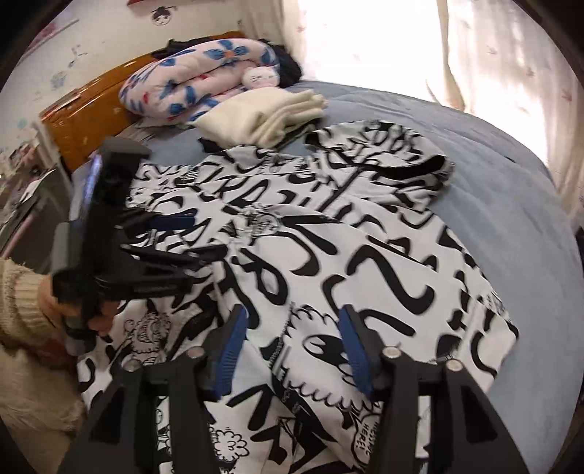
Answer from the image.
Estimate the distance between the camera and the spot at pixel x=354, y=163.
(1) 0.408 metres (2) 0.287 metres
1
Not the pixel distance, the real one: how far is the spot at pixel x=334, y=272 from the spot at pixel x=162, y=90?
(1) 1.619 metres (2) 0.916 metres
2
the spot at pixel x=162, y=90 vs the spot at pixel x=254, y=200, which is further away
(1) the spot at pixel x=254, y=200 (2) the spot at pixel x=162, y=90
2
Need depth of the spot at pixel x=334, y=272 from the camera.
(1) 0.260 metres (2) 0.484 metres (3) 0.902 metres
1
In this picture, how far from the camera is the spot at pixel x=349, y=199?
(1) 0.724 metres (2) 0.347 metres
2
I'd like the distance from the camera to the spot at pixel x=201, y=284.
(1) 0.146 metres (2) 0.271 metres
2
What's the as-the-crow-flies distance from the spot at pixel x=349, y=199 to the spot at pixel x=201, y=284?
(1) 0.144 metres (2) 0.257 metres (3) 0.824 metres (4) 0.461 metres
2
